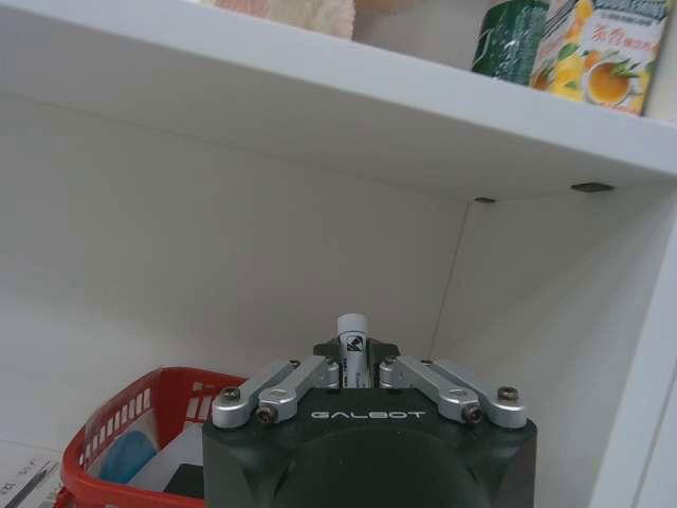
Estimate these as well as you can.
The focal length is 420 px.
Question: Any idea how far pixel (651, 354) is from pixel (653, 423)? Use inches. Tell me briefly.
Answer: The direct distance between pixel (651, 354) and pixel (653, 423) works out to 1.1 inches.

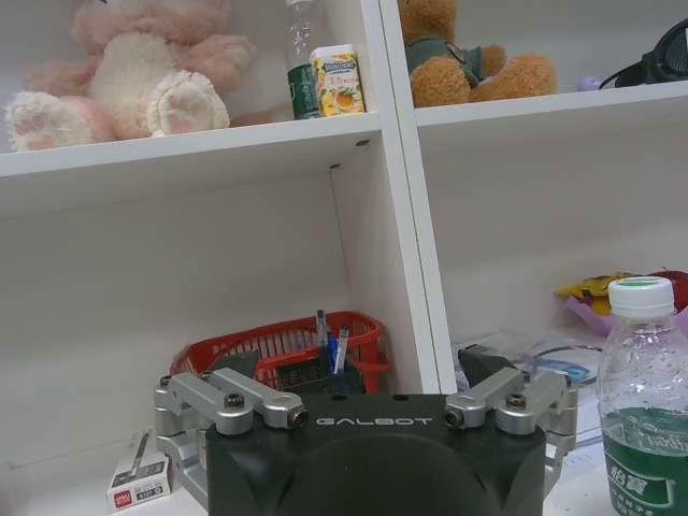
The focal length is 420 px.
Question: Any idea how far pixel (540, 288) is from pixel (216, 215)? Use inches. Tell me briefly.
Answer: The direct distance between pixel (540, 288) and pixel (216, 215) works out to 21.8 inches.

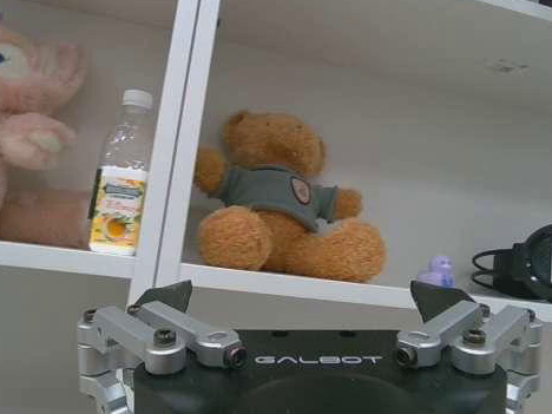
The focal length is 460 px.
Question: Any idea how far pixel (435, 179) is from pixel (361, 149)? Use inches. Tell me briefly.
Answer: The direct distance between pixel (435, 179) and pixel (361, 149) works out to 5.3 inches.

